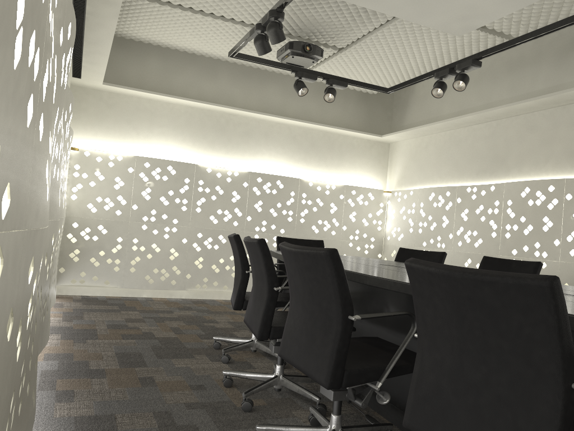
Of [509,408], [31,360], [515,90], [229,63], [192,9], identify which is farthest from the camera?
[229,63]

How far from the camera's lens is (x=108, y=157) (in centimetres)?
481

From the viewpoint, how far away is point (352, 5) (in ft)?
12.0

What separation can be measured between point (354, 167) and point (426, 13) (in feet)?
10.4

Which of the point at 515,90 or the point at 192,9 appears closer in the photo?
the point at 192,9

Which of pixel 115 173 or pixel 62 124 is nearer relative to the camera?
pixel 62 124

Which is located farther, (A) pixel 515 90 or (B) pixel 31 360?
(A) pixel 515 90

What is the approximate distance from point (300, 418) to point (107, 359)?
4.02 feet

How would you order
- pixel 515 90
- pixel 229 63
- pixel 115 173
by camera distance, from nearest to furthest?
1. pixel 515 90
2. pixel 115 173
3. pixel 229 63

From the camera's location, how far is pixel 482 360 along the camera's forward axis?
1.11m

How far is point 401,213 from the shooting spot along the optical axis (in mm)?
5786

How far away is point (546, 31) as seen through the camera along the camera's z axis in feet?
9.32

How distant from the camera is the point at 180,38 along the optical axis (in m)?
4.62

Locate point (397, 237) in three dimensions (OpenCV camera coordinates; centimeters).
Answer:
(129, 26, 578)

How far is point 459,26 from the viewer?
3.07 metres

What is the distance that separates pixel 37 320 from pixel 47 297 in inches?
33.9

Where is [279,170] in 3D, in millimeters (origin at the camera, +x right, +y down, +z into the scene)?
(-80, -514, 5660)

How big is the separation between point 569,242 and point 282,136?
310 cm

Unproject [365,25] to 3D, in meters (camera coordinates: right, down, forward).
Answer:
(0.63, -1.52, 3.99)

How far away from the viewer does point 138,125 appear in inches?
199

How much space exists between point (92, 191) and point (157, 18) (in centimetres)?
171

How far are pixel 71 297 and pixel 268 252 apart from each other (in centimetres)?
322

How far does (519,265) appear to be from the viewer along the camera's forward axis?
10.0ft
